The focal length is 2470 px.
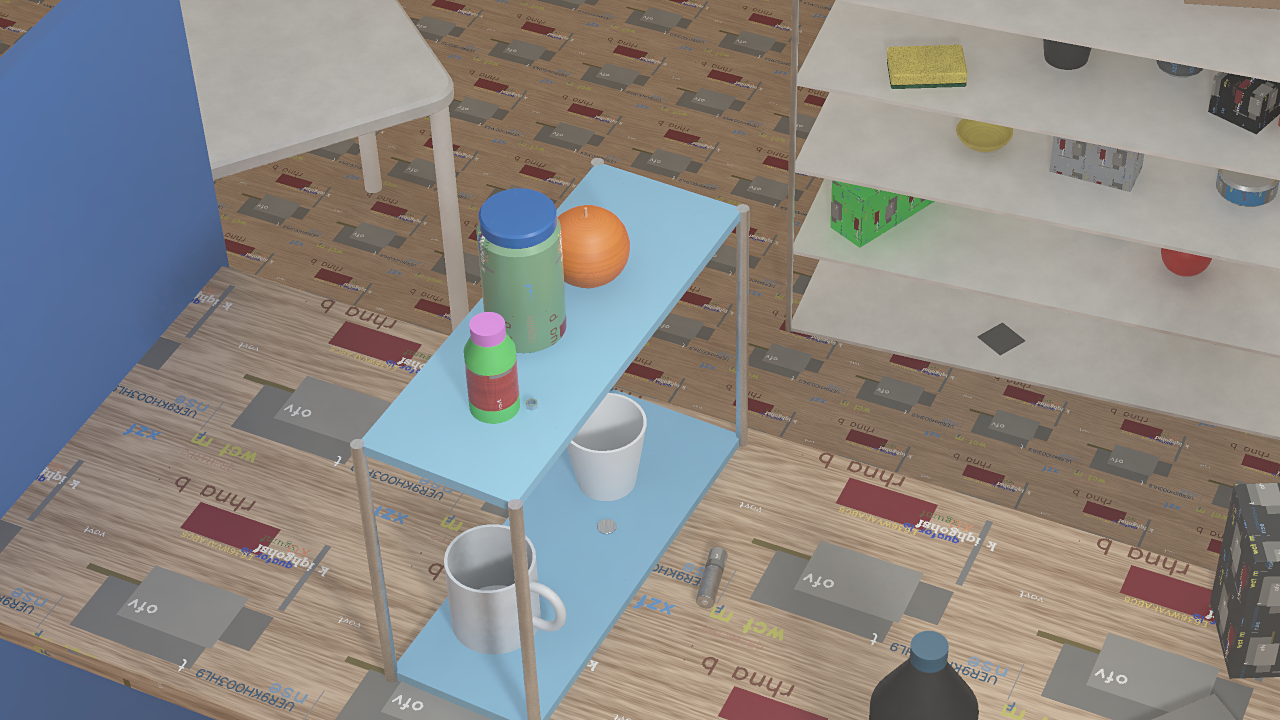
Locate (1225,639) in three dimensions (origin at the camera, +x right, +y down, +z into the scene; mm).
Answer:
(550, 263, 2321)

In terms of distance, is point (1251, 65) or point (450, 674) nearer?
point (450, 674)

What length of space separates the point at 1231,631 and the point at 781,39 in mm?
2172

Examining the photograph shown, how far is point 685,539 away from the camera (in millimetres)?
2456

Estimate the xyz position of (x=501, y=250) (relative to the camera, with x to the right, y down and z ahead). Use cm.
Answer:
(-11.9, -9.4, 211.3)

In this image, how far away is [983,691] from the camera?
2308 millimetres

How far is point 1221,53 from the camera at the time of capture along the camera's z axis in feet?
10.47

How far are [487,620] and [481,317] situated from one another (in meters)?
0.35

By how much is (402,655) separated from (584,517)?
9.57 inches

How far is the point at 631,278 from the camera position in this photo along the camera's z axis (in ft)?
7.43

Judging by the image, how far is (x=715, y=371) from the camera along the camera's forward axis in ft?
12.11

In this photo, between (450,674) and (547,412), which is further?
(450,674)

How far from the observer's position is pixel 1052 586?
239.9 cm

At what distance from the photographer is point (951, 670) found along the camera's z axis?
1.97m

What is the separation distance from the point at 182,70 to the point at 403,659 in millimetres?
683

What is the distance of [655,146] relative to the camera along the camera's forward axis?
4.08 m

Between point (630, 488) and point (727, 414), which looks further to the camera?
point (727, 414)
